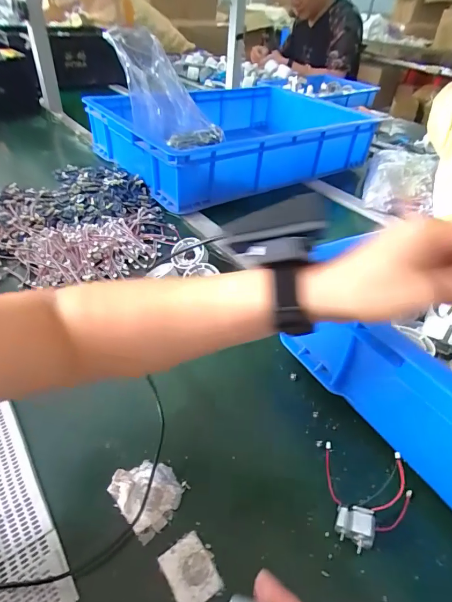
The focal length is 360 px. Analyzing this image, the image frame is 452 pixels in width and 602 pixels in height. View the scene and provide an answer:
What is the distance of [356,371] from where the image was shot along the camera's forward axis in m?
0.374

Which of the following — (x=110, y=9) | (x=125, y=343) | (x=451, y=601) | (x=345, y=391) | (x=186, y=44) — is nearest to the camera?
(x=125, y=343)

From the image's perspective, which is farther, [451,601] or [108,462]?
[108,462]

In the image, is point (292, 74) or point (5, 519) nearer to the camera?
point (5, 519)

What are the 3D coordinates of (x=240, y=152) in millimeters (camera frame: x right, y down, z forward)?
(28, -283, 691)

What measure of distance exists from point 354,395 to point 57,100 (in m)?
1.254

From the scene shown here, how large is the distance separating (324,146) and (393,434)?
2.236 feet

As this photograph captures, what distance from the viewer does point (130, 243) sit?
0.601 metres

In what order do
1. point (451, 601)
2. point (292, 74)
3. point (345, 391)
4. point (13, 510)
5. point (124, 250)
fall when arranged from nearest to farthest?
point (451, 601) → point (13, 510) → point (345, 391) → point (124, 250) → point (292, 74)

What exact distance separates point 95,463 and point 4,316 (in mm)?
235

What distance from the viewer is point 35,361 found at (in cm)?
25.1

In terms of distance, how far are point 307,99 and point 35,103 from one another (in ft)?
2.782

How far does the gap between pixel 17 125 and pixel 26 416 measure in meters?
0.964

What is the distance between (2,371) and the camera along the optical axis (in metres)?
0.242

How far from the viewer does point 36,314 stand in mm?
259

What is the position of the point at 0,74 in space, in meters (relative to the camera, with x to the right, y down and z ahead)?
(-0.680, -0.682, 1.096)

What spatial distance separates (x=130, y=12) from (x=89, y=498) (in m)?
2.073

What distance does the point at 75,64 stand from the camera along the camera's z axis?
150.1 centimetres

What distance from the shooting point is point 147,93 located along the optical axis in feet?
2.577

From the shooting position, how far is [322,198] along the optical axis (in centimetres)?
84.8

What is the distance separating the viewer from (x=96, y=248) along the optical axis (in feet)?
1.873

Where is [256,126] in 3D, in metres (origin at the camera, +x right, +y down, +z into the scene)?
(0.104, -0.586, 1.224)
